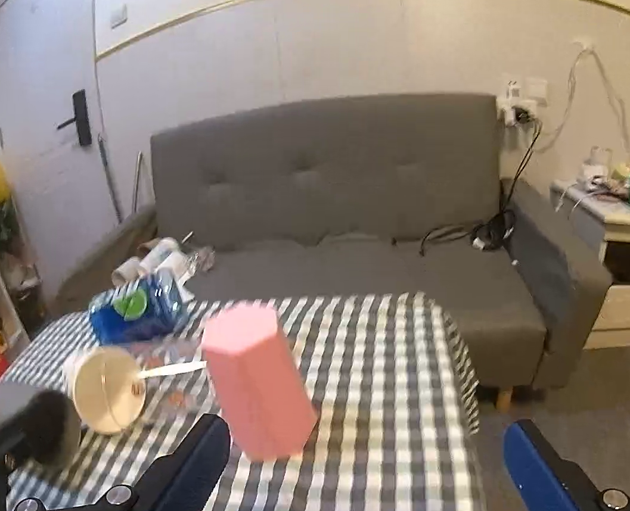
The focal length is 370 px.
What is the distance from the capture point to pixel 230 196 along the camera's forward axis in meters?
1.18

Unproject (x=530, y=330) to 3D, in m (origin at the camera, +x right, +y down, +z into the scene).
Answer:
(0.435, 0.142, 0.642)

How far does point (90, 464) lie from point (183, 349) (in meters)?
0.14

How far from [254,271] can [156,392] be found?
2.574 ft

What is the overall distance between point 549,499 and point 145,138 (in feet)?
5.05

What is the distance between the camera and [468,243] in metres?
0.99

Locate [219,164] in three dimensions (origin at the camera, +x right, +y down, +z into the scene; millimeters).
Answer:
(-319, -309, 1174)

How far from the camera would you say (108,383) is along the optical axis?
0.863ft

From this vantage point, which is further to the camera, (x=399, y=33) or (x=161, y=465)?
(x=399, y=33)

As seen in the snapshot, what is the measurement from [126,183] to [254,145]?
65.4 centimetres

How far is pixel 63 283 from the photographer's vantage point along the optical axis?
874mm

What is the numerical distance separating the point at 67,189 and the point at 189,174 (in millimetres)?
827

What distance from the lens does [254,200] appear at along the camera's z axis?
1.17 m

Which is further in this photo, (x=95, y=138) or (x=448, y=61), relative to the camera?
(x=95, y=138)

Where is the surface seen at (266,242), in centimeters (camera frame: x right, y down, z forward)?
(-15.7, -4.4, 119.0)

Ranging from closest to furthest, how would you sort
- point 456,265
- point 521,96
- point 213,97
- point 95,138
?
point 456,265
point 521,96
point 213,97
point 95,138

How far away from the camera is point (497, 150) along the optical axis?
3.251ft

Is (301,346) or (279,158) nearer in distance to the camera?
(301,346)

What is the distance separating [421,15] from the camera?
0.96 meters

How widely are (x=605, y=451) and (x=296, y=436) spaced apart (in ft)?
2.75

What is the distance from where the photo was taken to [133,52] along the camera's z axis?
45.90 inches

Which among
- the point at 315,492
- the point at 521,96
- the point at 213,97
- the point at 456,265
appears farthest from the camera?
the point at 213,97

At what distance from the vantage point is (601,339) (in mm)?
876
